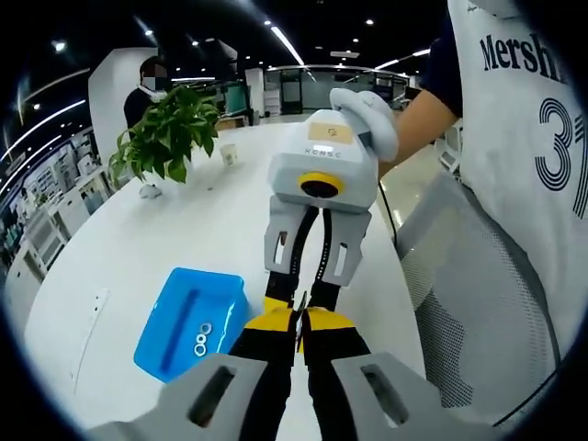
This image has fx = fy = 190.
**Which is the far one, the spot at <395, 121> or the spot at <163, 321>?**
The spot at <163, 321>

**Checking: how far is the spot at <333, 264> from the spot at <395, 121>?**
116 millimetres

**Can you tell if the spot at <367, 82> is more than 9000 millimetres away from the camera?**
No

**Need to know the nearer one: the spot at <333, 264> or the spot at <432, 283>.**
The spot at <333, 264>

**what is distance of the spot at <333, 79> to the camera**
4648 millimetres

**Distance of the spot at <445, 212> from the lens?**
248 millimetres

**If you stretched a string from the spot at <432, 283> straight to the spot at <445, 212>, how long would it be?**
116 millimetres

